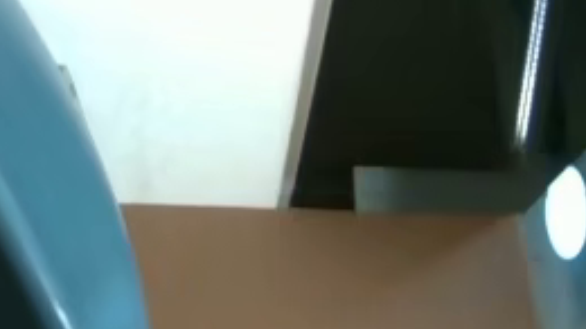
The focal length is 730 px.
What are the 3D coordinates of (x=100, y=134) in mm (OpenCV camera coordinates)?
(-288, -45, 1064)

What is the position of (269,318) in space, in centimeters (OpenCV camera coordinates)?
(-4.4, 25.1, 122.8)

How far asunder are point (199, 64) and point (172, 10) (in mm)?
110

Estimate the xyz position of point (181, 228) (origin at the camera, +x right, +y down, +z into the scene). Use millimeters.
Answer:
(-197, 112, 1272)

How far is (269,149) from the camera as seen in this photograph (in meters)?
1.115

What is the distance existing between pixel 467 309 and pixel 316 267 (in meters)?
0.245

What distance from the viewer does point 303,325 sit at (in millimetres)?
1230

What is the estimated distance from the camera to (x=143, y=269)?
4.048ft

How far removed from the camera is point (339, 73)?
2392 millimetres

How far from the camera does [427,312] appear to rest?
1265mm

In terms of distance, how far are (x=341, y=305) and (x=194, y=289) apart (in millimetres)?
240

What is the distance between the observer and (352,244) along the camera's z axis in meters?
1.296

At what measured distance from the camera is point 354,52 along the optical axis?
91.21 inches

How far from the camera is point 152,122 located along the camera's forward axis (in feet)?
3.401

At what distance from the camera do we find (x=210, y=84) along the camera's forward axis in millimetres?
945
